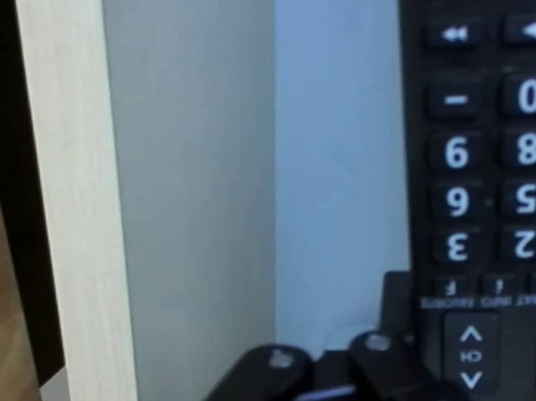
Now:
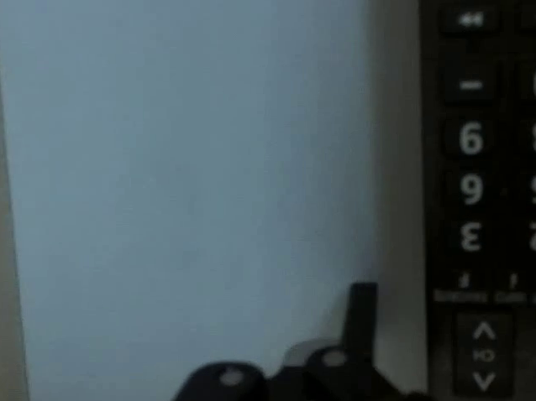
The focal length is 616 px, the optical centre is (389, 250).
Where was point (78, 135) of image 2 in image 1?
[306, 156]
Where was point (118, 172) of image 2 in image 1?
[322, 170]
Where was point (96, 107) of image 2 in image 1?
[314, 144]
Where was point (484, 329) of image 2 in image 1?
moved
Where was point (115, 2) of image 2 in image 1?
[325, 103]
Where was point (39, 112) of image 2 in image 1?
[290, 147]
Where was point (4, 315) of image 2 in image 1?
[272, 235]
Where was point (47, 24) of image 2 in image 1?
[296, 113]
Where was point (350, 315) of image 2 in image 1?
on the gripper
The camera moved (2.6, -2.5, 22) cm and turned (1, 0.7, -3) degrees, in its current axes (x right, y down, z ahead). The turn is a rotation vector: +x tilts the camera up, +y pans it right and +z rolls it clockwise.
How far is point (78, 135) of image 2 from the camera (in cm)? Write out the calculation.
Same point in image 1: (306, 156)
Lens distortion: small
With the camera's turn undone = (306, 156) rotated by (-1, -0.7, 3) degrees = (303, 162)
Parallax in x = 303 − 78 = 225 px
Pixels from centre = 303 − 389 = -86 px
Depth = (focal length × move right − pixels from centre × move ahead) ÷ parallax = (616 × 2.6 − (-86) × 22) ÷ 225 = (1601.6 − (-1892)) ÷ 225 = 3493.6 ÷ 225 = 15.5 cm
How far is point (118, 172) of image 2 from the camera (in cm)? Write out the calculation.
Same point in image 1: (322, 170)
Lens distortion: small
With the camera's turn undone = (322, 170) rotated by (-1, -0.7, 3) degrees = (319, 177)
Parallax in x = 319 − 118 = 201 px
Pixels from centre = 319 − 389 = -70 px
Depth = (focal length × move right − pixels from centre × move ahead) ÷ parallax = (616 × 2.6 − (-70) × 22) ÷ 201 = (1601.6 − (-1540)) ÷ 201 = 3141.6 ÷ 201 = 15.6 cm
